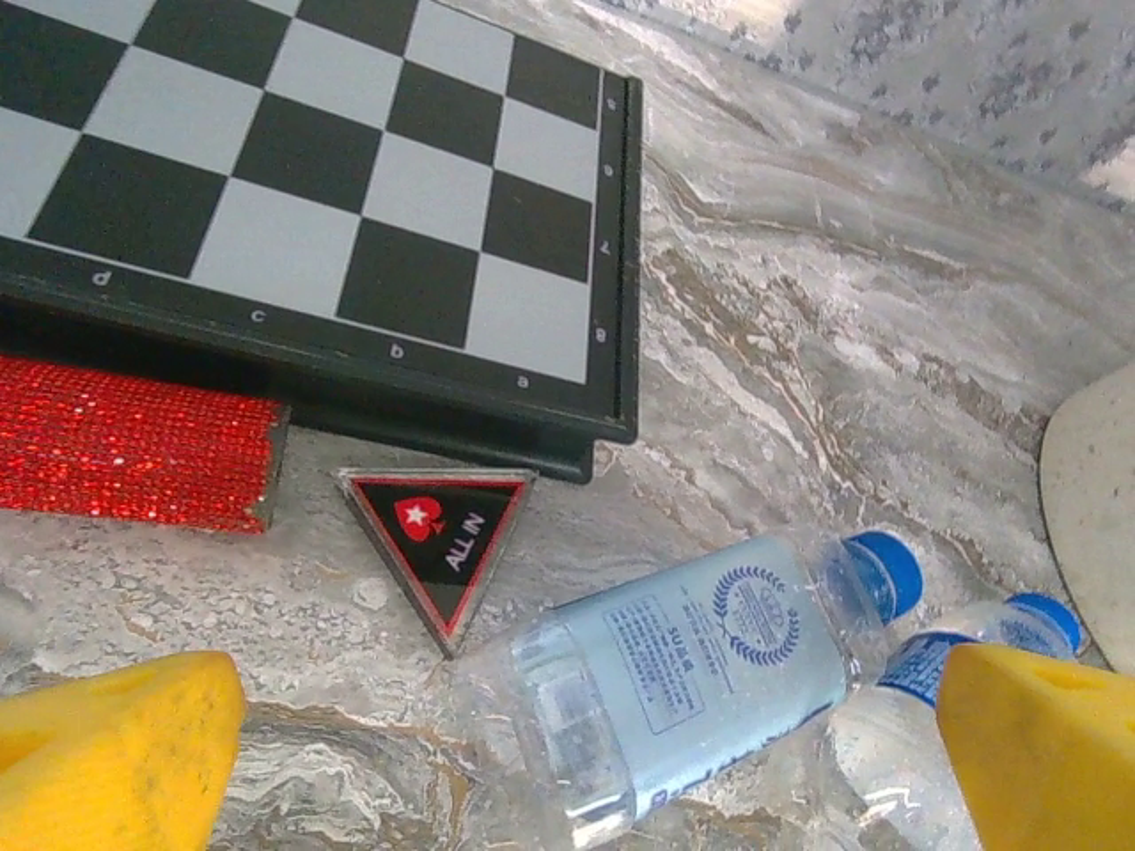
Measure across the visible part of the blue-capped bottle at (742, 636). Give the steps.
Physical span ≈ 16.0 cm
Opposite edges: (498, 768), (907, 548)
Apparent span = √((907 − 498)² + (768 − 548)²) = 464 px
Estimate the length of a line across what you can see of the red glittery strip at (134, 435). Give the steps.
Physical span ≈ 3.6 cm
Opposite edges: (122, 518), (144, 379)
Apparent span = √((144 − 122)² + (518 − 379)²) = 141 px
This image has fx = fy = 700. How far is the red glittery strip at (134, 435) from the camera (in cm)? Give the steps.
Depth = focal length × physical span / apparent span = 700 × 3.6 / 141 = 17.9 cm
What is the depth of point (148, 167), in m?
0.201
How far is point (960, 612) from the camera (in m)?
0.272
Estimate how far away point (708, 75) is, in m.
0.404
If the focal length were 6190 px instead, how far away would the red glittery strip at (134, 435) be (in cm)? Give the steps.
Depth = focal length × physical span / apparent span = 6190 × 3.6 / 141 = 158.0 cm
